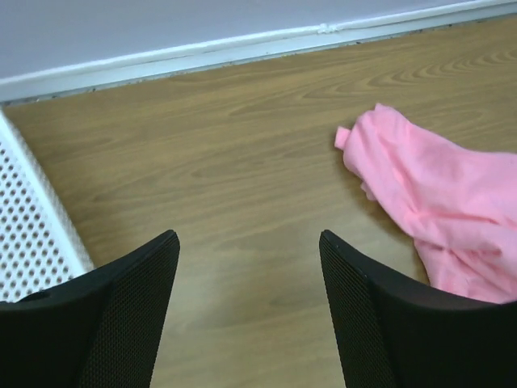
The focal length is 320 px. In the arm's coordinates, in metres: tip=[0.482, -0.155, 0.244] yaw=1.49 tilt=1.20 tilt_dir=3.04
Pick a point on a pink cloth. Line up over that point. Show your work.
Pink cloth: at (449, 194)
Where the gripper would land: (247, 271)
Gap right in the picture ≈ 0.228 m
Gap up in the picture ≈ 0.081 m
Picture right, in the arm's axes = (cos(yaw), sin(yaw)) = (cos(1.49), sin(1.49)) = (0.081, 0.997)
Picture up, in the arm's axes = (-sin(yaw), cos(yaw)) = (-0.997, 0.081)
Move = gap right × picture right + gap up × picture up = 0.228 × (0.081, 0.997) + 0.081 × (-0.997, 0.081) = (-0.062, 0.234) m
Target = tip + move = (0.482, -0.155) + (-0.062, 0.234) = (0.420, 0.079) m
Distance to move = √((-0.062)² + 0.234²) = 0.242 m
Lined up already (within 0.02 m)? 0.242 ≥ 0.02, so no
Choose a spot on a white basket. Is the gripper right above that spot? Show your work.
White basket: at (44, 254)
Where the gripper would land: (247, 271)
Gap right in the picture ≈ -0.228 m
Gap up in the picture ≈ 0.019 m
Picture right, in the arm's axes = (cos(yaw), sin(yaw)) = (cos(1.49), sin(1.49)) = (0.081, 0.997)
Picture up, in the arm's axes = (-sin(yaw), cos(yaw)) = (-0.997, 0.081)
Move = gap right × picture right + gap up × picture up = -0.228 × (0.081, 0.997) + 0.019 × (-0.997, 0.081) = (-0.037, -0.226) m
Target = tip + move = (0.482, -0.155) + (-0.037, -0.226) = (0.445, -0.381) m
Distance to move = √((-0.037)² + (-0.226)²) = 0.229 m
Lined up (within 0.02 m)? 0.229 ≥ 0.02, so no
